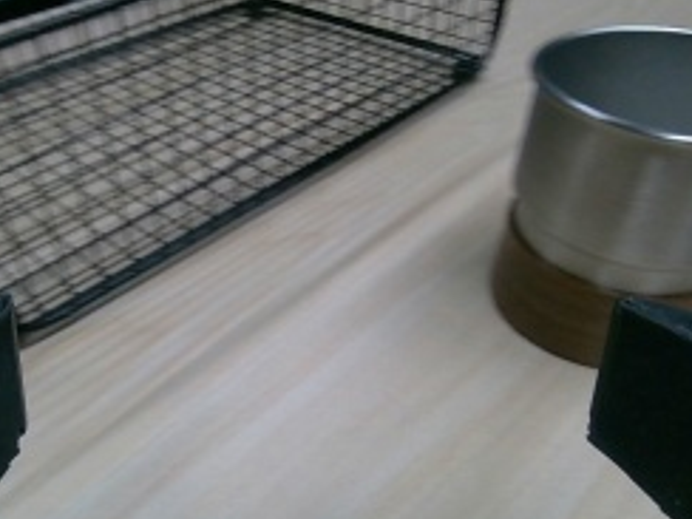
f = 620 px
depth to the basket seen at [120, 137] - 31.4 cm.
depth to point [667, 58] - 21.7 cm.
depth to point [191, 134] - 31.6 cm.
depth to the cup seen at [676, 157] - 15.9 cm.
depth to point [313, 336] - 21.3 cm.
